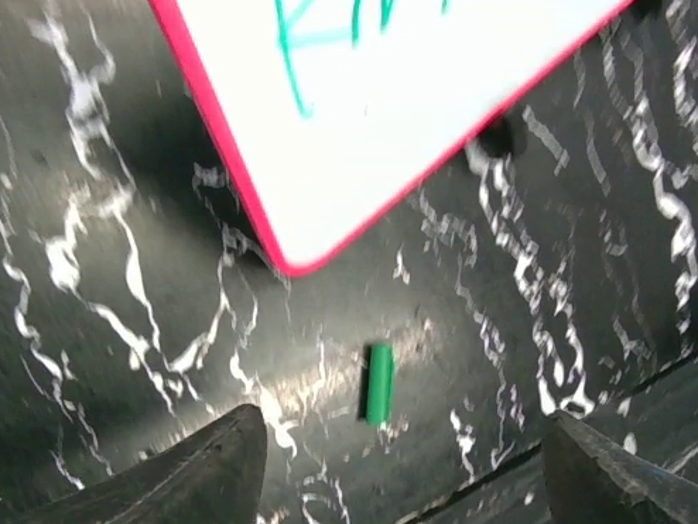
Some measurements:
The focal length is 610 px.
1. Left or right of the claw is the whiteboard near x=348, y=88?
Left
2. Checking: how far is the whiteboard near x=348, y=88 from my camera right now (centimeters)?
22.2 centimetres
